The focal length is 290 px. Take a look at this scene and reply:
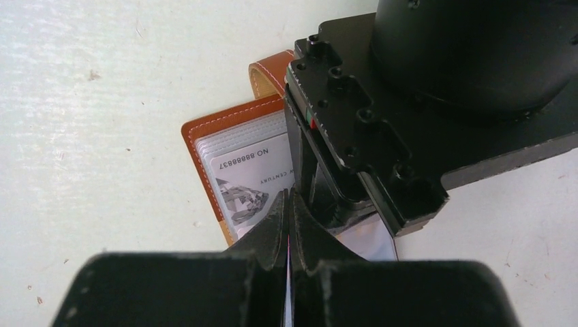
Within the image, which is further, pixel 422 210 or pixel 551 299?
pixel 551 299

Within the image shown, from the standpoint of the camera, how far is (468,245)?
0.235 meters

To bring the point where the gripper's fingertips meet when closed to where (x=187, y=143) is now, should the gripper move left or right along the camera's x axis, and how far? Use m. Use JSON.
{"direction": "left", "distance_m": 0.051}

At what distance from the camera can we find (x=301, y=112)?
0.106 meters

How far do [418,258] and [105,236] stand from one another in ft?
0.684

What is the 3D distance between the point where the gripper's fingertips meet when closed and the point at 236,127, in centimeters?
4.4

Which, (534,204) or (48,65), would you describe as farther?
(534,204)

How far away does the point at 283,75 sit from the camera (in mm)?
133

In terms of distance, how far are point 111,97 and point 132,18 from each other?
37 millimetres

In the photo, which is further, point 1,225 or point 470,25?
point 1,225

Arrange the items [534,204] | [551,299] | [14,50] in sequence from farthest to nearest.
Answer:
[551,299] > [534,204] > [14,50]

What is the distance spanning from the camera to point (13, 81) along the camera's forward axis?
125 millimetres

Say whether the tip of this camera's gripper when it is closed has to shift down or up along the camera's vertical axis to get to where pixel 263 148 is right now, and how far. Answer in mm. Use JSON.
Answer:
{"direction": "up", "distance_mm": 25}

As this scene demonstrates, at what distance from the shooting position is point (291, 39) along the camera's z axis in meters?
0.154

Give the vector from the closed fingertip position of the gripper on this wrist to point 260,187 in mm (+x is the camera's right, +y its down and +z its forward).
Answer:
(-15, -4, 7)

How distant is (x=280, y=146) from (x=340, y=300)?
0.416ft

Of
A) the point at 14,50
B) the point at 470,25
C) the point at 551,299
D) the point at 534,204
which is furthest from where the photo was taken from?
the point at 551,299

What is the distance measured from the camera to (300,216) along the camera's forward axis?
10.7 centimetres

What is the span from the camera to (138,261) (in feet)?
0.106

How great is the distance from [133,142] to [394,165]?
0.125 metres

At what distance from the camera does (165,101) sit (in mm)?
144

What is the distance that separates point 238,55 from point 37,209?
12.3 centimetres

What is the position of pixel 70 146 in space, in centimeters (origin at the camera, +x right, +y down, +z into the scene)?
(-10.4, -0.8, 13.7)

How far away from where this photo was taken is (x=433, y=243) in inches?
8.78

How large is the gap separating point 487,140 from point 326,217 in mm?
64

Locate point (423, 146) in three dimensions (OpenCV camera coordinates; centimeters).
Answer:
(3.4, -0.5, 7.5)

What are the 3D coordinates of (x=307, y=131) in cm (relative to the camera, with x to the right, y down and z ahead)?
(0.6, -1.1, 10.1)
